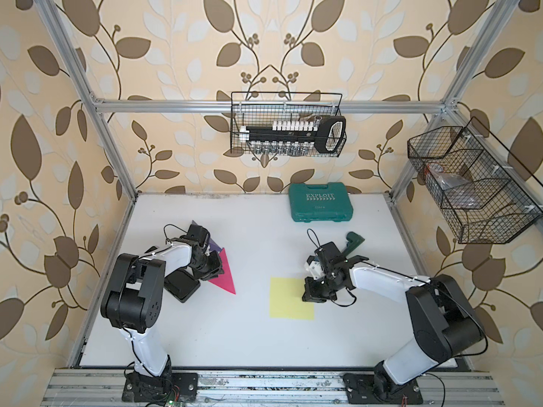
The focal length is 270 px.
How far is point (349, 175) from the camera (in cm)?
118.2
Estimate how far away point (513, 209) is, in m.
0.671
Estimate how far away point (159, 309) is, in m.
0.545
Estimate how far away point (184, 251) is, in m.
0.681
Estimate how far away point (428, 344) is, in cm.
47.5
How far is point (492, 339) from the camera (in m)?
0.768
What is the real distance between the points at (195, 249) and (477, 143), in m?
0.847
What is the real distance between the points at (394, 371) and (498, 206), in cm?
50.2
